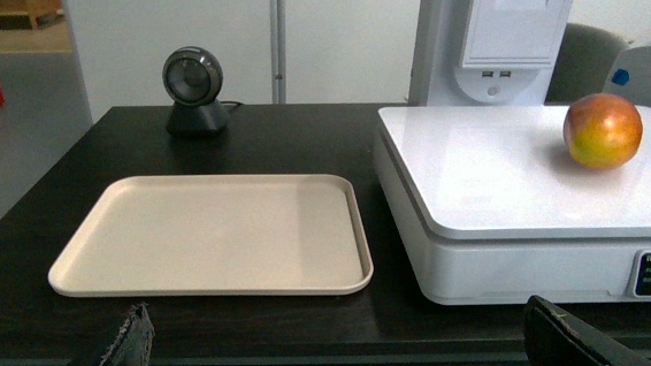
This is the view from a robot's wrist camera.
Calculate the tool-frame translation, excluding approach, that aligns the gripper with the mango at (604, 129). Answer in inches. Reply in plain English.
To line the gripper up with the mango at (604, 129) in its own frame, it should move 10.3 inches to the right and 3.0 inches down.
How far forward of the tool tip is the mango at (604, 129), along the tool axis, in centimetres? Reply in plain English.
In the pointing direction, the distance still to close between the jaws and the mango at (604, 129) is 30.5 centimetres.
